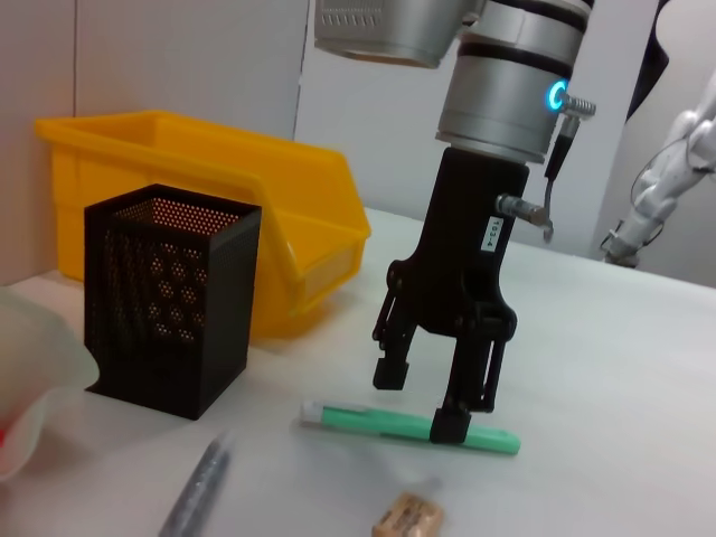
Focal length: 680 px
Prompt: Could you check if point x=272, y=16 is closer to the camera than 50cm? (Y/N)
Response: N.

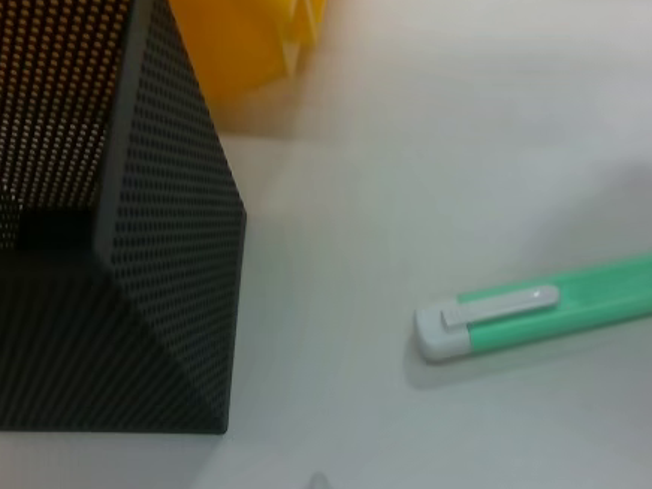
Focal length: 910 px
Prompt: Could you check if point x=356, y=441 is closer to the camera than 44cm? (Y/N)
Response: Y.

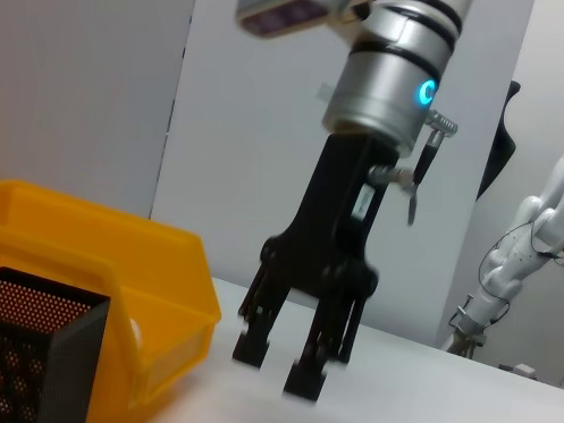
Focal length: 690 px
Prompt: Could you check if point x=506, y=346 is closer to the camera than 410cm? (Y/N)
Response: Y.

